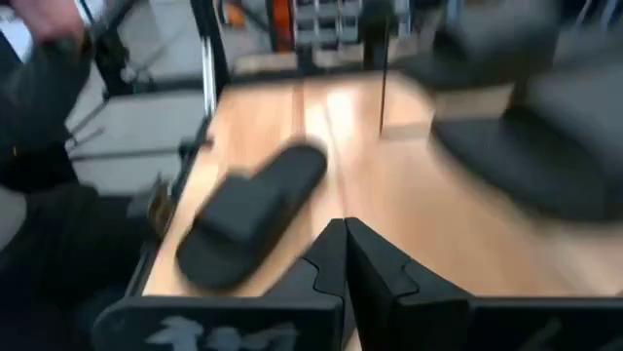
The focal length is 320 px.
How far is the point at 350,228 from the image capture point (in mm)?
93

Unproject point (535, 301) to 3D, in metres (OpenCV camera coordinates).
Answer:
(0.024, 0.014, 0.034)

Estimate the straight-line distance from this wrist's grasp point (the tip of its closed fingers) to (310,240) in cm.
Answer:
26.7

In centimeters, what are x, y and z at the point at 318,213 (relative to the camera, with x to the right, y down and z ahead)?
(0.7, 4.6, 40.1)

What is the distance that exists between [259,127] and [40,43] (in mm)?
370

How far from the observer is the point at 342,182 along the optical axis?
0.440 metres

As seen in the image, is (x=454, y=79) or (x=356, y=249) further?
(x=454, y=79)

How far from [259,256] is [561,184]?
27.4cm

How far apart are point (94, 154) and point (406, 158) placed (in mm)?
2231

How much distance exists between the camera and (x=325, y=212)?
0.402m

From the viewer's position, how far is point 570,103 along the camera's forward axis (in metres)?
0.183

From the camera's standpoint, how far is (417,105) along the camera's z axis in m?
0.585

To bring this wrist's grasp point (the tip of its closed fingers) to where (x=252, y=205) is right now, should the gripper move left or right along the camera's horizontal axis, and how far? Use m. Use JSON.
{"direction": "left", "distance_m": 0.077}

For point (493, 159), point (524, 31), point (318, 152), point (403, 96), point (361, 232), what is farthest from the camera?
point (403, 96)

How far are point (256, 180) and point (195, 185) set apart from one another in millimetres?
147

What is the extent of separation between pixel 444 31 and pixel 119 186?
73.87 inches

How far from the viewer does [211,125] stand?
0.602 metres

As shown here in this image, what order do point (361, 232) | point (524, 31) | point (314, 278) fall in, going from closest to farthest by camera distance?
point (314, 278) < point (361, 232) < point (524, 31)

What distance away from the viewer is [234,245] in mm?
335

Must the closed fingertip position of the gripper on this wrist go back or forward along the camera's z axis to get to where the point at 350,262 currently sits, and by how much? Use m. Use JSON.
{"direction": "back", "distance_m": 0.022}

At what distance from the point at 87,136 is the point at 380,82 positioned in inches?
94.01

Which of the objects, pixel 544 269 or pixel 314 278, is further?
pixel 544 269

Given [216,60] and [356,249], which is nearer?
[356,249]

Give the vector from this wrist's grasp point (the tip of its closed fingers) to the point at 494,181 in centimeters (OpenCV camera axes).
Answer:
(10.6, -1.6, 9.1)

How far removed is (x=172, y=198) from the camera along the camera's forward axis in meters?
0.438

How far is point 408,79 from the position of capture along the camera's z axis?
304mm

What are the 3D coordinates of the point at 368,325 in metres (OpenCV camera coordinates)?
(0.014, 0.036, 0.076)
